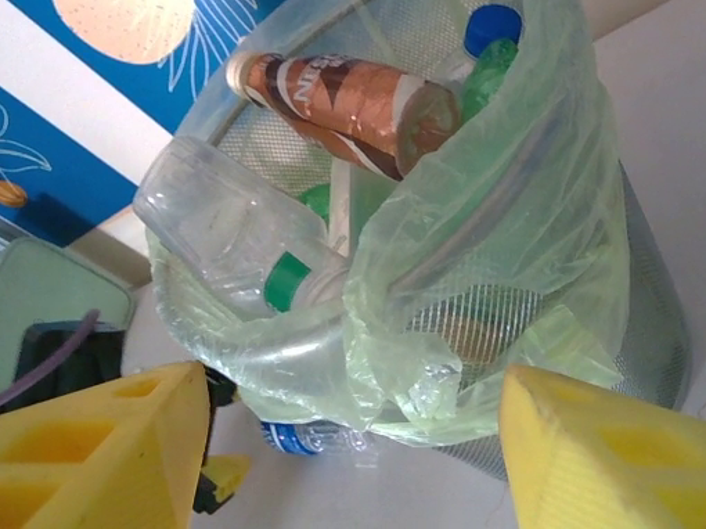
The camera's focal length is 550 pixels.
I need to know whether the blue cap at (492, 22) is less than 10 cm from the hand's fingertips.
Answer: No.
